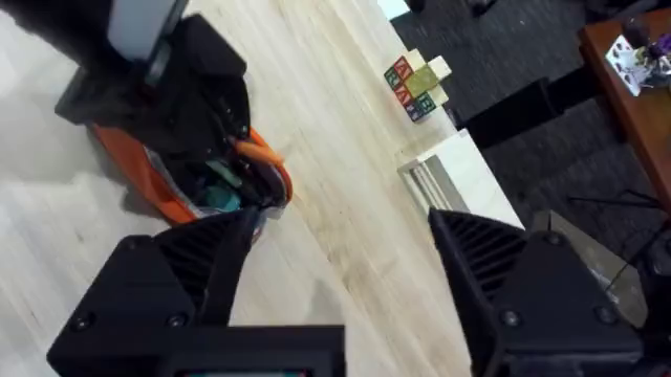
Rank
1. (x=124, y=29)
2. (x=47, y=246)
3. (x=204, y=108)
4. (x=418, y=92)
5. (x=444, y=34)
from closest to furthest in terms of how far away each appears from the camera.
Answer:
(x=124, y=29)
(x=204, y=108)
(x=47, y=246)
(x=418, y=92)
(x=444, y=34)

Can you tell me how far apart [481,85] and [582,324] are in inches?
87.25

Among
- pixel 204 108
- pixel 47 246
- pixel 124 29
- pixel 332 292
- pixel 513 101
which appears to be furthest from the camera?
pixel 513 101

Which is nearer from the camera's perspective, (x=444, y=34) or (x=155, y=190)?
(x=155, y=190)

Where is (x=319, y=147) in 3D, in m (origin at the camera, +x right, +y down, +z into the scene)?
(-0.028, -0.049, 0.526)

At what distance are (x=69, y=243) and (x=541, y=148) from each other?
7.449ft

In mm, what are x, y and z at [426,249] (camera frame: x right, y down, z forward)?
(125, 97, 555)

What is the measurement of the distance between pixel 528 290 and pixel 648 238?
2938mm

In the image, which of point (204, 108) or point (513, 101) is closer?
point (204, 108)

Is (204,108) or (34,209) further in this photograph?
(34,209)

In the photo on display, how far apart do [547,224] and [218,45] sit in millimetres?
1975

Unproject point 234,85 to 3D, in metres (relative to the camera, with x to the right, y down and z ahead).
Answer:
(-0.078, -0.072, 0.283)

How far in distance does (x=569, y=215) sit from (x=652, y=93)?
1.073m

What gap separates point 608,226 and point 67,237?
8.565 ft

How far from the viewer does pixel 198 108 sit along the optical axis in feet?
0.806

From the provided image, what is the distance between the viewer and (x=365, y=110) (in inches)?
22.54

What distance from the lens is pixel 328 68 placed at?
1.853 feet

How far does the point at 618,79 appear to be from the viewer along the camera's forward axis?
1.128 metres

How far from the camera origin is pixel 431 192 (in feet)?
1.810

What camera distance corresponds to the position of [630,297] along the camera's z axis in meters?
1.955

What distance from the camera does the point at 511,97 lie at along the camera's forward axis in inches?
57.79

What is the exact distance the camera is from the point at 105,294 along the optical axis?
0.377ft

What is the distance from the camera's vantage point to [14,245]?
1.192 feet
